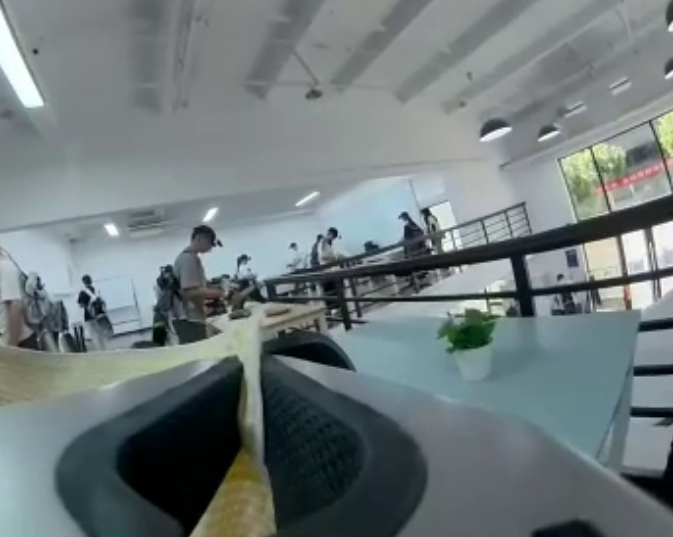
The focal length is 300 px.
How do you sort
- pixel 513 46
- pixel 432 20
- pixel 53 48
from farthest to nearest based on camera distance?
pixel 513 46 → pixel 432 20 → pixel 53 48

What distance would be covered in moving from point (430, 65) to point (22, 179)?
6.236m

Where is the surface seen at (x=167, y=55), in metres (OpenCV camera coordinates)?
(-1.535, -2.022, 2.033)

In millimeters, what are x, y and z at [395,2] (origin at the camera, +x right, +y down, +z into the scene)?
(930, -3154, 2819)

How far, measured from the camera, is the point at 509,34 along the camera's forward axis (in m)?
3.647

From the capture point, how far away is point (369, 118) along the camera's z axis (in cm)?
470.4

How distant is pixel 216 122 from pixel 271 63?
1.067 meters

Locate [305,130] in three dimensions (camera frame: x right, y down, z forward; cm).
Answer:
(-39.7, -200.8, 400.7)

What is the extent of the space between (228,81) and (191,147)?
3.559 feet

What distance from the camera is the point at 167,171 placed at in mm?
2955

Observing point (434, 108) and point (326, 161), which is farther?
point (434, 108)

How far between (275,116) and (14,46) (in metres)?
3.306

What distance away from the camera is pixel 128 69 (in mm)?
2118

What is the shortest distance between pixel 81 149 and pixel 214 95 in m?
1.904

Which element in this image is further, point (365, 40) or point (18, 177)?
point (365, 40)

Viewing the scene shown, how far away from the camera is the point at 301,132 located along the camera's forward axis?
3.972 meters

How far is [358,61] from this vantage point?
3.771 metres

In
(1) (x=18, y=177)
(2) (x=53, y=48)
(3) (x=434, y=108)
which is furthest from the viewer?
(3) (x=434, y=108)

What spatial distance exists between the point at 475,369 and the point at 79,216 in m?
3.578

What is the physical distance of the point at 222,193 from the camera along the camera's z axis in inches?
131.23

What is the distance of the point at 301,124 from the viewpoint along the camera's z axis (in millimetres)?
3972

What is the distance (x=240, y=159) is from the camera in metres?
3.473

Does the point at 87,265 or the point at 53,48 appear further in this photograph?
the point at 87,265
